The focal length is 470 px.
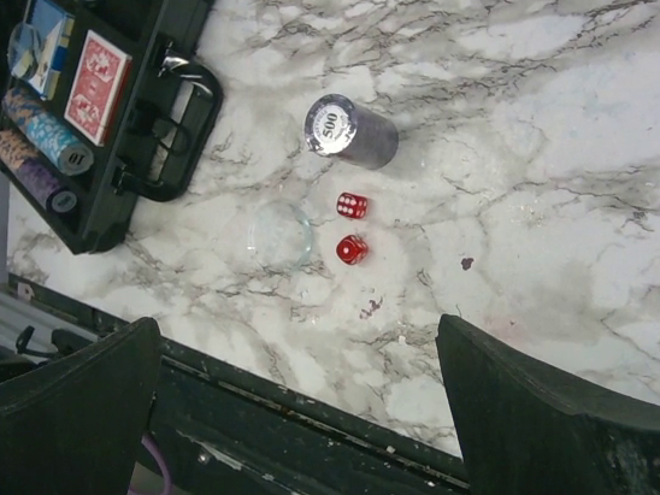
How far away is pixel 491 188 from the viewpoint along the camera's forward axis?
0.323m

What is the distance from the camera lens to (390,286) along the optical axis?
1.188ft

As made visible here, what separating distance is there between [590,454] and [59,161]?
1.722 ft

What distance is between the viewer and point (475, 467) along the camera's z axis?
114mm

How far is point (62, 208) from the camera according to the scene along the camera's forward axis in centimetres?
50.3

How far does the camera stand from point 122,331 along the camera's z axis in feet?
0.409

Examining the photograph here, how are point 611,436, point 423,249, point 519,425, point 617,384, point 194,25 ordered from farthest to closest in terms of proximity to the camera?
point 194,25 > point 423,249 > point 617,384 > point 519,425 > point 611,436

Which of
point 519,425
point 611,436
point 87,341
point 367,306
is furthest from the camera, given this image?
point 87,341

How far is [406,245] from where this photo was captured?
35.5 centimetres

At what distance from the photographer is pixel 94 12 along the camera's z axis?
468 mm

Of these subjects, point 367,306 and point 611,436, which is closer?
point 611,436

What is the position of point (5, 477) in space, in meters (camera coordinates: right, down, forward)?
(-0.052, 0.037, 0.072)

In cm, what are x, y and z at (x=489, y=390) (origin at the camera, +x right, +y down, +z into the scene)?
(3.5, 3.2, 10.4)

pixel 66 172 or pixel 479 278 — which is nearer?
pixel 479 278

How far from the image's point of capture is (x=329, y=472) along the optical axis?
0.396m

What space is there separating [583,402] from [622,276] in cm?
24.7

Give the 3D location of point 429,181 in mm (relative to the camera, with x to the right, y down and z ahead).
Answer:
(72, -48, 345)

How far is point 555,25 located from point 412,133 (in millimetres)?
109

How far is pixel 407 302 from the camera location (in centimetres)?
35.5

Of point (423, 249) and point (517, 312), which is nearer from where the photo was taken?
point (517, 312)

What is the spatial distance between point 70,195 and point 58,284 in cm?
16.7

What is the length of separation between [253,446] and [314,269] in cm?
18.6

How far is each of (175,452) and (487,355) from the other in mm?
475
